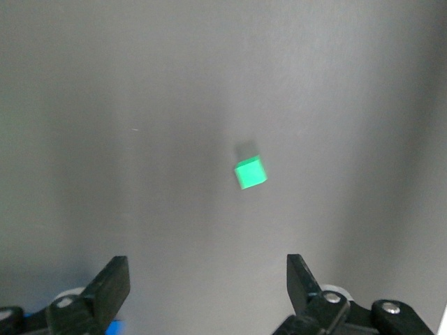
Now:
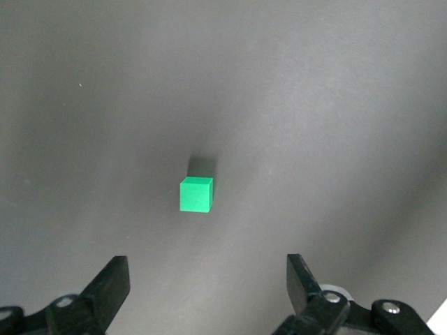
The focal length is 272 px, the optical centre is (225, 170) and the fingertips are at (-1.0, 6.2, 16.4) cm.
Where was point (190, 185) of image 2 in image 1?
[244, 166]
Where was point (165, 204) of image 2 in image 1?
[229, 189]
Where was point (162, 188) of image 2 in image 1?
[222, 178]
